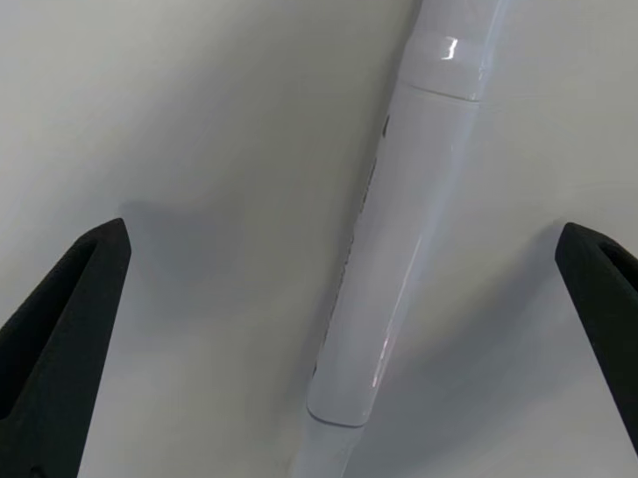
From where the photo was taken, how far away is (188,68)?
0.389 feet

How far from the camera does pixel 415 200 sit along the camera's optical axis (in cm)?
11.5

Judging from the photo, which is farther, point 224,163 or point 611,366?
point 224,163

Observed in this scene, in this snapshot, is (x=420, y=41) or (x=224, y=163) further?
(x=224, y=163)

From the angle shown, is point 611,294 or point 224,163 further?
point 224,163

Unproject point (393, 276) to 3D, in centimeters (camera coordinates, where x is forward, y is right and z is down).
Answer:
(12.3, 1.6, 0.8)

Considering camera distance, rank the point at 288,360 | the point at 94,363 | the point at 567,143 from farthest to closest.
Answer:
the point at 288,360
the point at 567,143
the point at 94,363

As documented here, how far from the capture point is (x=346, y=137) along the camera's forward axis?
0.12m

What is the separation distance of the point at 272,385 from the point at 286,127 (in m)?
0.07

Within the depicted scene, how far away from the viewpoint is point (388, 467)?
162mm

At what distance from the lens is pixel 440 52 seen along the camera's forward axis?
0.10 metres

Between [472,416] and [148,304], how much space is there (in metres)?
0.09

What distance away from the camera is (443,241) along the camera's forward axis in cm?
13.3

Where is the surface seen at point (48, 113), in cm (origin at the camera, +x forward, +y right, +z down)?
(12.3, -5.9, -2.7)

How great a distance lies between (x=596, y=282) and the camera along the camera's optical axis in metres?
0.10

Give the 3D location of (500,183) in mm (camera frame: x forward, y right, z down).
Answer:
(127, 40, -12)

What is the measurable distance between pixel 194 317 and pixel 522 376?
0.286 ft

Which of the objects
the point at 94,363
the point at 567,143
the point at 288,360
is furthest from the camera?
the point at 288,360

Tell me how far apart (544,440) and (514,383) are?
23mm

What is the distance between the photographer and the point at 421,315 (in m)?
0.14

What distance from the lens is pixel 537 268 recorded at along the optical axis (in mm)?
135

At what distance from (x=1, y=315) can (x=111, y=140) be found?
0.06 meters

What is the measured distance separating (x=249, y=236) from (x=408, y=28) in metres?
0.06
